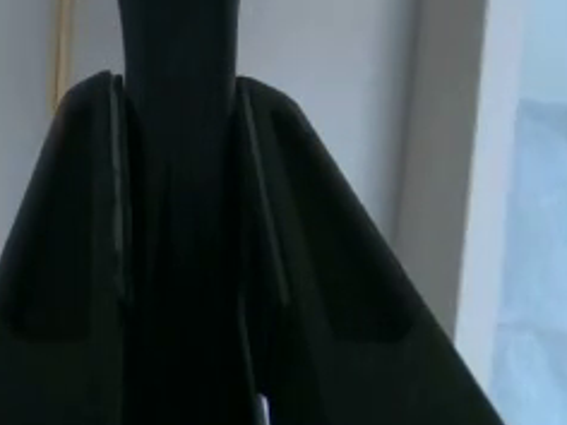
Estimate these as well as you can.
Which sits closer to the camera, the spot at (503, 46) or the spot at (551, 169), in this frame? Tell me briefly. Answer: It looks like the spot at (503, 46) is nearer.
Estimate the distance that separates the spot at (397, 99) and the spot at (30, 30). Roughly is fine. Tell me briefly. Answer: That's roughly 0.26 m.
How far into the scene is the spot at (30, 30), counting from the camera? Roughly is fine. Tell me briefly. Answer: It's roughly 0.52 m from the lens.
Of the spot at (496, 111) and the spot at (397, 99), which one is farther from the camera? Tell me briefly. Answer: The spot at (397, 99) is deeper.
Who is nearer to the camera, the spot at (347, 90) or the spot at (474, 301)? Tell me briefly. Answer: The spot at (474, 301).
